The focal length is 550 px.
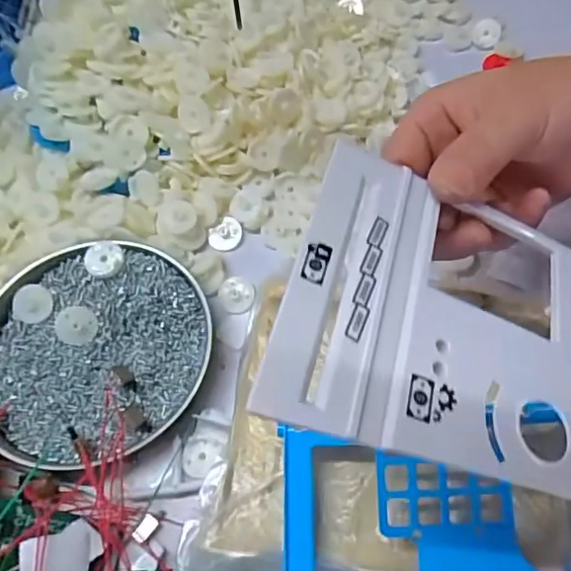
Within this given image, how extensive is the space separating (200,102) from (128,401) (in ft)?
0.656

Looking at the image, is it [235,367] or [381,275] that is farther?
[235,367]

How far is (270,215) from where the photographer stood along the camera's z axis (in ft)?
1.242

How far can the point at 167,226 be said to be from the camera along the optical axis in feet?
1.227

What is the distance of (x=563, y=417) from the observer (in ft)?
0.583

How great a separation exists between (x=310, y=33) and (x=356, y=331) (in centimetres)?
32.5

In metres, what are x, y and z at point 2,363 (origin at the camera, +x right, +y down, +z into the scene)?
(-0.164, 0.047, 0.353)

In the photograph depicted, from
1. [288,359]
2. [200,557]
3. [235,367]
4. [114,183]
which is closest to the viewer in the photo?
[288,359]

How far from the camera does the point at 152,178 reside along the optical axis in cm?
37.9

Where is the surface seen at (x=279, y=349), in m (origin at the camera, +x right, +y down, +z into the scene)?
(-0.001, 0.019, 0.161)

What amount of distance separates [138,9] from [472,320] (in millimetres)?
350

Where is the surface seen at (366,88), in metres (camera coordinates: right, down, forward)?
(0.061, -0.143, 0.403)

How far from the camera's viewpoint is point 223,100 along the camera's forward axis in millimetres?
392

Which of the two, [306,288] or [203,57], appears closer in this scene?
[306,288]

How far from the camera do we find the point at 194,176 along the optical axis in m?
0.385

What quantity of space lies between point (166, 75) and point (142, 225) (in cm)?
11.3

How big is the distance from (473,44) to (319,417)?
1.290 ft

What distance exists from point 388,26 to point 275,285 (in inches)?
10.36

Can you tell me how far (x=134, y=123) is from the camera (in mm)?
386

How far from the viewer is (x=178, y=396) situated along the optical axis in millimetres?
331

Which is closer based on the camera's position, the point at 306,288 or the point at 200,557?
the point at 306,288

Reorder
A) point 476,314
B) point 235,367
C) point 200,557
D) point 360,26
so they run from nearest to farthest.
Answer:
point 476,314 → point 200,557 → point 235,367 → point 360,26

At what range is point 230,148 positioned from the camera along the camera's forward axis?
1.272 ft
